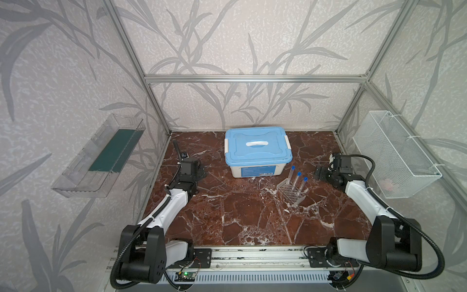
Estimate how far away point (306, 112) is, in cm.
117.8
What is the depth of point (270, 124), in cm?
125.1
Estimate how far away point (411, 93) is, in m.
0.743
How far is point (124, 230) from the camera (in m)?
0.422
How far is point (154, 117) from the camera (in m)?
1.114
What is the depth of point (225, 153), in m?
0.893
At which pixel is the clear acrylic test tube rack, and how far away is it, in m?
(292, 196), 0.907 m
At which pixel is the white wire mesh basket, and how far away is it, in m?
(399, 167), 0.643 m
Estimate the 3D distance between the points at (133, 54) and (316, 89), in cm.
97.2
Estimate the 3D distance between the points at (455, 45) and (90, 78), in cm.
126.2
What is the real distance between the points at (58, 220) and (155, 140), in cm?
63.4
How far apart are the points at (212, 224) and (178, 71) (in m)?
0.801
